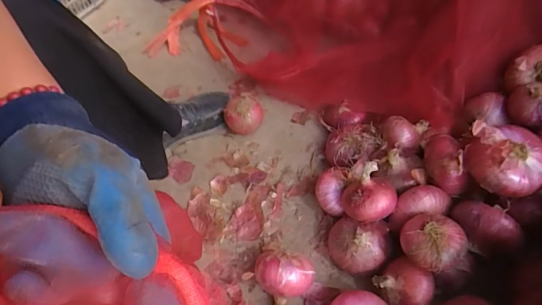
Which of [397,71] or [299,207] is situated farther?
[397,71]

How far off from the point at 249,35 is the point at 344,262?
2.174 feet

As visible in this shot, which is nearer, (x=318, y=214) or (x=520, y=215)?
(x=520, y=215)

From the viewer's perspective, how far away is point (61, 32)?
13.70 inches

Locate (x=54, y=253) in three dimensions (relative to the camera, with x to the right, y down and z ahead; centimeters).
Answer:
(-11.1, 5.2, 18.7)

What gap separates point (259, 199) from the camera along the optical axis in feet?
2.14

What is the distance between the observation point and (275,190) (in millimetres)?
654

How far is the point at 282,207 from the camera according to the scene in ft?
2.11

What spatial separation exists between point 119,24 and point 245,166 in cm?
65.9

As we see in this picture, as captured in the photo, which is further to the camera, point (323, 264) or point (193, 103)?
point (193, 103)

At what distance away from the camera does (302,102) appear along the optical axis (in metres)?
0.79

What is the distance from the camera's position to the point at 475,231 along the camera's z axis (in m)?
0.50

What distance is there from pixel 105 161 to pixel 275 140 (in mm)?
557

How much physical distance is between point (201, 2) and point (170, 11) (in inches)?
7.46

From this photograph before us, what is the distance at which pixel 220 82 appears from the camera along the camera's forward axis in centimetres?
86.4

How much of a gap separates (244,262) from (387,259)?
22.5cm

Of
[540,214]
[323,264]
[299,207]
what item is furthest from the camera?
[299,207]

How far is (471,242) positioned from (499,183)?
0.09 m

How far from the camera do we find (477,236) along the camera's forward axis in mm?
499

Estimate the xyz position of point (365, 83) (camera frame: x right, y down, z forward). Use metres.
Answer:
(0.195, -0.142, 0.752)

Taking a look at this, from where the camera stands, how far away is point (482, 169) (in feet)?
1.59

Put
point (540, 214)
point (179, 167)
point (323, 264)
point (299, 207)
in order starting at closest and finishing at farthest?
1. point (540, 214)
2. point (323, 264)
3. point (299, 207)
4. point (179, 167)

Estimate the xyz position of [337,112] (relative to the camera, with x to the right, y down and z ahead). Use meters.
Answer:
(0.131, -0.078, 0.720)
